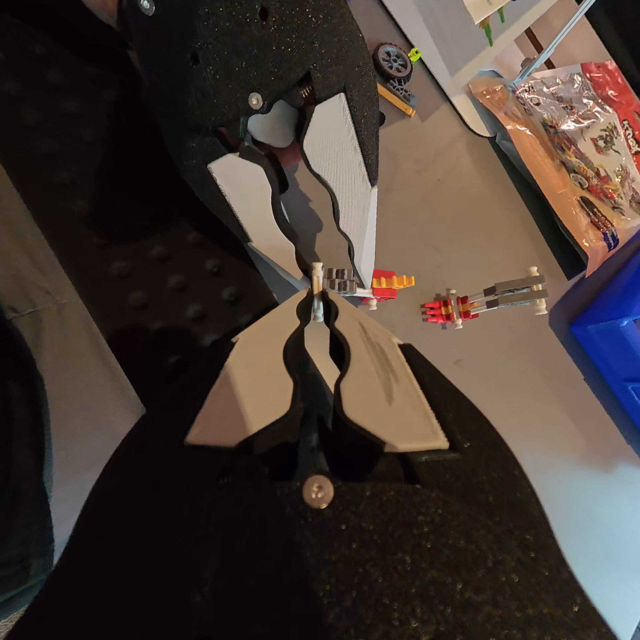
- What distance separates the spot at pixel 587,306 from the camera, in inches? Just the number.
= 11.7
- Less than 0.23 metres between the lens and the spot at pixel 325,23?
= Yes.
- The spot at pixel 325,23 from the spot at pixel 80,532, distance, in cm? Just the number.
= 16.4
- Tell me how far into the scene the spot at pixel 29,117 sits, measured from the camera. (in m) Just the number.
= 0.161
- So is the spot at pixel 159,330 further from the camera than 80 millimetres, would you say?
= Yes.
